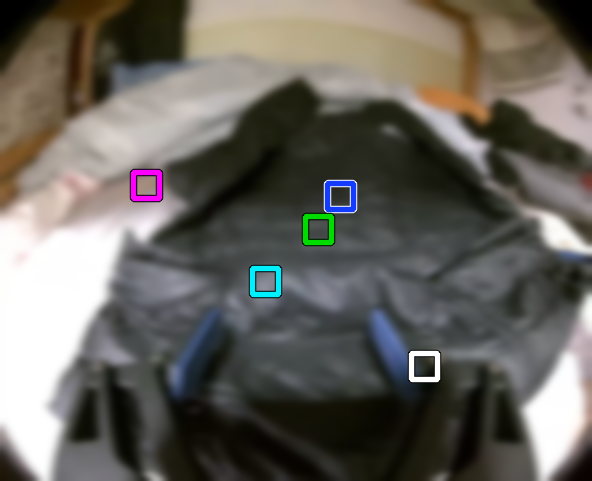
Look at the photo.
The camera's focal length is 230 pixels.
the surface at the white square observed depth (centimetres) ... 7
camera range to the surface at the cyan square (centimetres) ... 16
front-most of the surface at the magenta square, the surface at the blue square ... surface at the blue square
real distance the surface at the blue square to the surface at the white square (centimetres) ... 23
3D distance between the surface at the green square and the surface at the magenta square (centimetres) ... 39
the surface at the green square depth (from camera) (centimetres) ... 22
